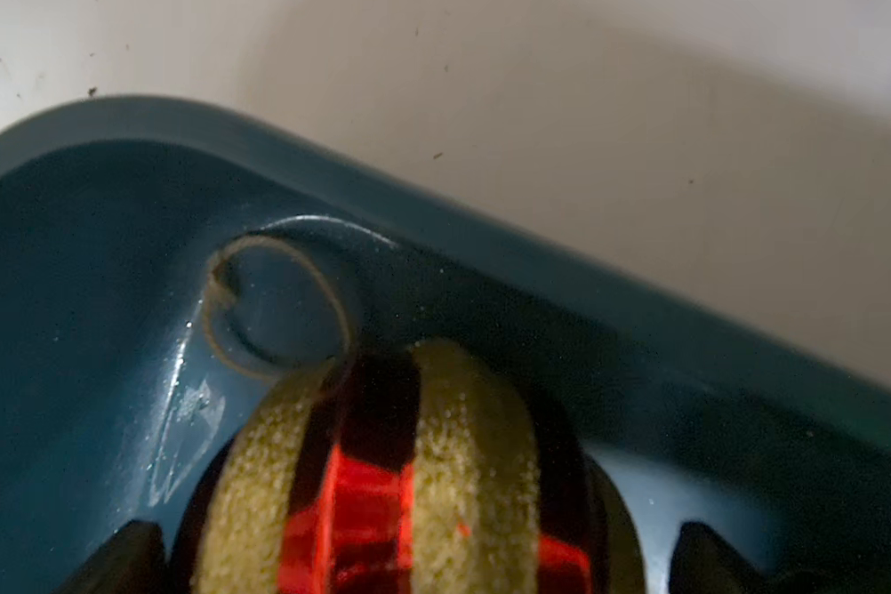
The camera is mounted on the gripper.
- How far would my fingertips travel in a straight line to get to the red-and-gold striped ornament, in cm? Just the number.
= 2.5
